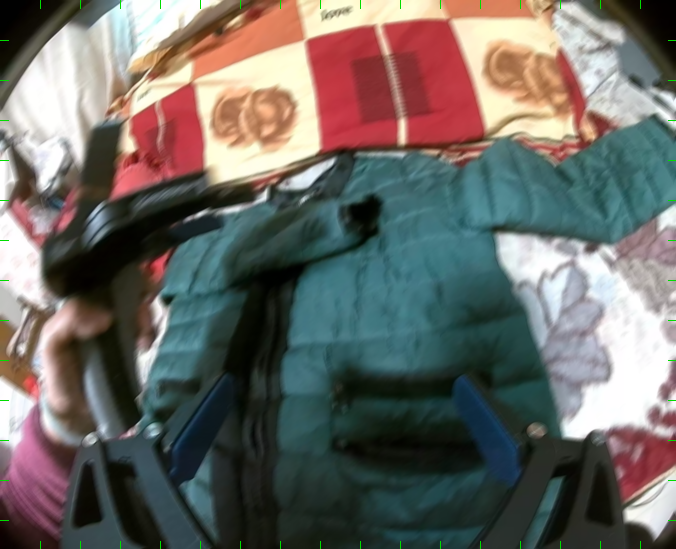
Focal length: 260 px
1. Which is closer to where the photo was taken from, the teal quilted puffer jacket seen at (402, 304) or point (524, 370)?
Between the teal quilted puffer jacket seen at (402, 304) and point (524, 370), the one closer to the camera is point (524, 370).
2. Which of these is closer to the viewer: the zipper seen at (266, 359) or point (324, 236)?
For the zipper seen at (266, 359) versus point (324, 236), closer to the camera is the zipper seen at (266, 359).
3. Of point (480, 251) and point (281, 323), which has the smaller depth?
Point (480, 251) and point (281, 323) differ in depth, and the closer of them is point (480, 251).
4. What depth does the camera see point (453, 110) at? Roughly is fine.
The distance between the camera and point (453, 110) comes out to 12 in.
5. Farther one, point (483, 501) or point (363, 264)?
For point (483, 501) versus point (363, 264), the deeper object is point (363, 264).
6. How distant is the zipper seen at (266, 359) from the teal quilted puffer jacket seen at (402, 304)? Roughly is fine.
The direct distance between the teal quilted puffer jacket seen at (402, 304) and the zipper seen at (266, 359) works out to 5 in.
